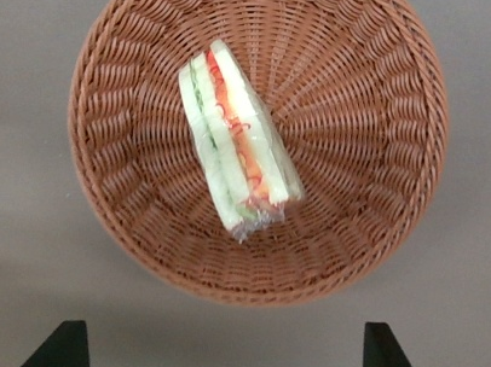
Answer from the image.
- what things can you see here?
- there's a wrapped sandwich in a round woven basket on a plain surface, plus two dark gripper fingertips at the bottom edge.
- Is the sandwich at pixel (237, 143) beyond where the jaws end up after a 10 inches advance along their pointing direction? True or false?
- false
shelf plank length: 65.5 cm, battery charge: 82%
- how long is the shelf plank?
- the shelf plank is 65.5 cm long.
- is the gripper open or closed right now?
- it's open
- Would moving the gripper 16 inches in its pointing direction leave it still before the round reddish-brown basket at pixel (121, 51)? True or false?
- false
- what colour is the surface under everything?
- the surface is grey.
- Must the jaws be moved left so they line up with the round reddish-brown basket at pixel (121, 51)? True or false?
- true
